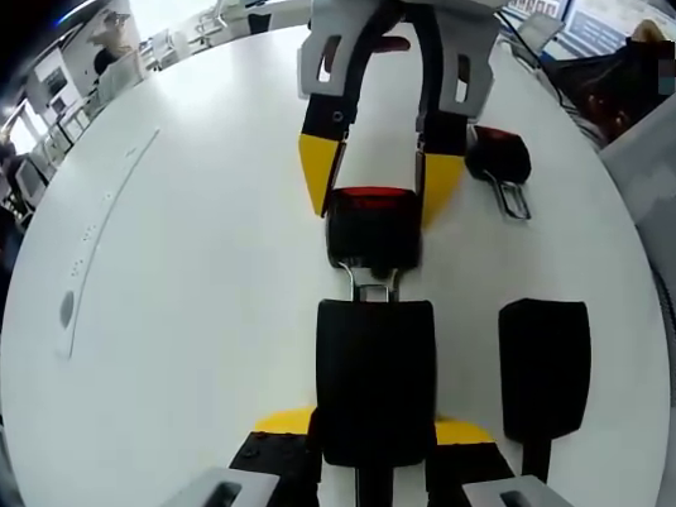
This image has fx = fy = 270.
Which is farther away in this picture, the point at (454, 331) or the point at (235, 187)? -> the point at (235, 187)
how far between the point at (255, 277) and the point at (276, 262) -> 0.6 in
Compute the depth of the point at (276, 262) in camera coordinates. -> 6.1 in
